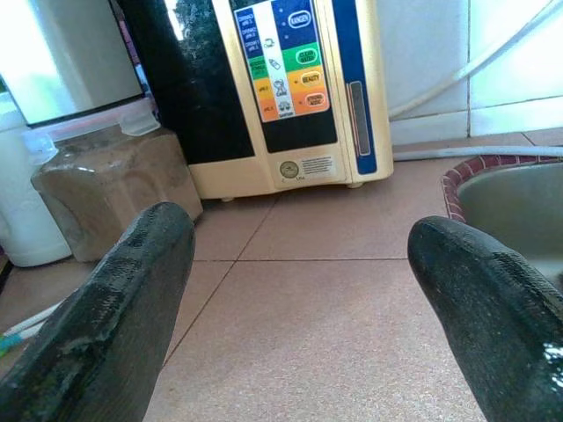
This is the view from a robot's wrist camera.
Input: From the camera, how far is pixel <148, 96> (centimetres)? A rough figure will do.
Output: 37 cm
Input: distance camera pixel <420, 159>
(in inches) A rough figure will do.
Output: 17 in
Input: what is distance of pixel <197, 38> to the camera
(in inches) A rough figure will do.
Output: 13 in
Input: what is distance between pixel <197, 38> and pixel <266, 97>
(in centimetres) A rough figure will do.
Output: 8 cm
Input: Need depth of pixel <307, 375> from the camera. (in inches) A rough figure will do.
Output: 8 in
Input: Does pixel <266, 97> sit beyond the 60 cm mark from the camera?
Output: no
